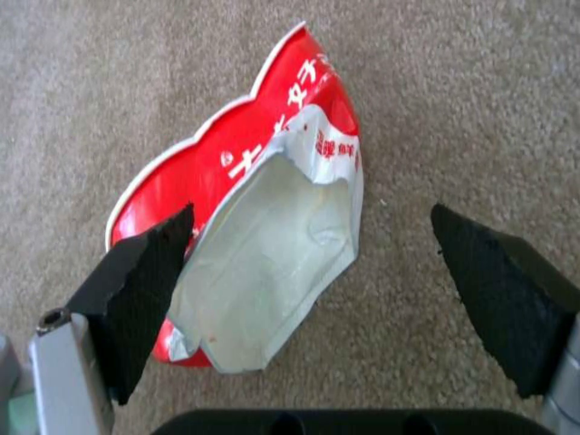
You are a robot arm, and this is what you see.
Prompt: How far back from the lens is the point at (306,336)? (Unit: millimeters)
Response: 152

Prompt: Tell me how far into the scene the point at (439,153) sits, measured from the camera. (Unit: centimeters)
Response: 15.6

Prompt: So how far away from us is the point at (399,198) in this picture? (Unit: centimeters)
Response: 15.7

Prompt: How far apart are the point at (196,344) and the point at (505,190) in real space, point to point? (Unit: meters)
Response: 0.152

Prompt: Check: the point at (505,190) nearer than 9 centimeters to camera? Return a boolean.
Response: False

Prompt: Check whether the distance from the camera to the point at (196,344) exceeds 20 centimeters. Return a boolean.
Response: False

